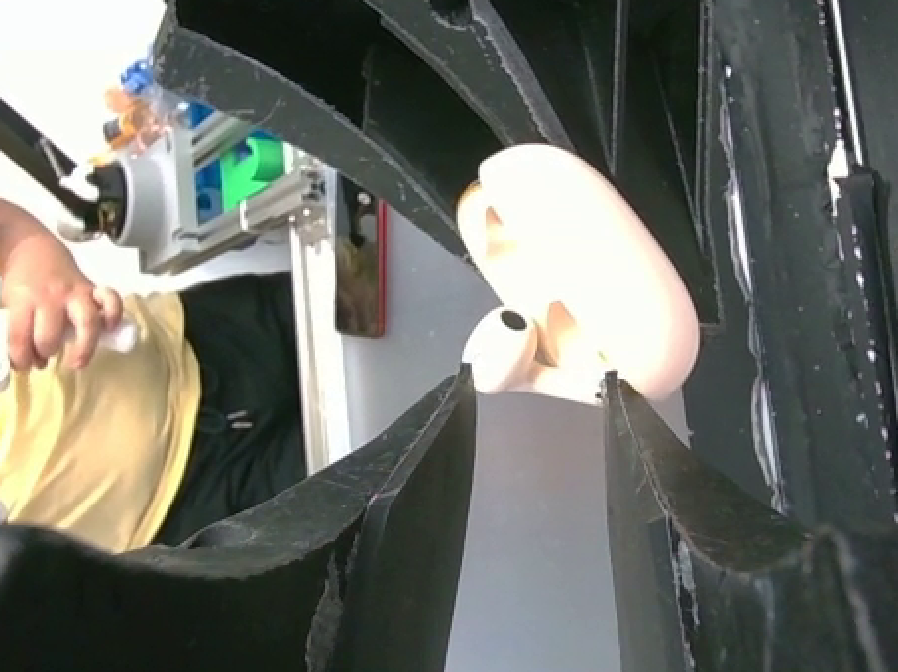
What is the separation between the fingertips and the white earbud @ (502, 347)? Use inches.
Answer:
0.4 inches
